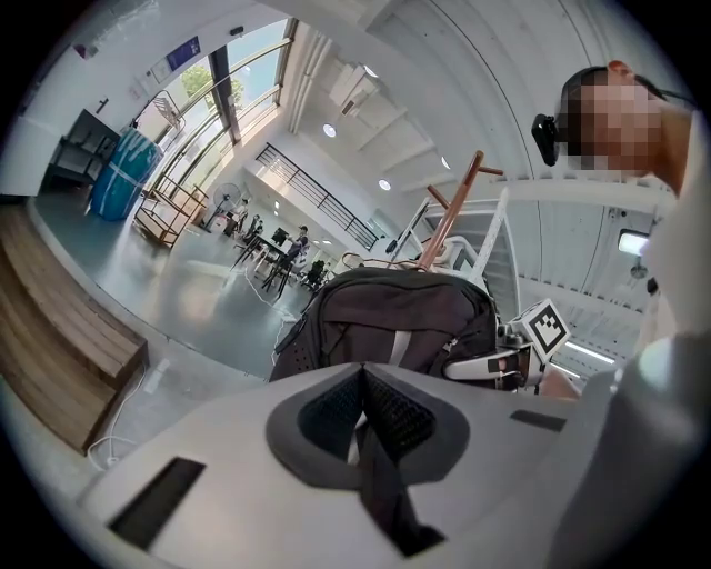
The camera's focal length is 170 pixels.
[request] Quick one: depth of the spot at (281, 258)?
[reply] Roughly 2.98 m
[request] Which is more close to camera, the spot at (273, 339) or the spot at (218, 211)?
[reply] The spot at (273, 339)
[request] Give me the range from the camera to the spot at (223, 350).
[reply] Roughly 0.93 m
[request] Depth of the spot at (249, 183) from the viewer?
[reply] Roughly 4.97 m
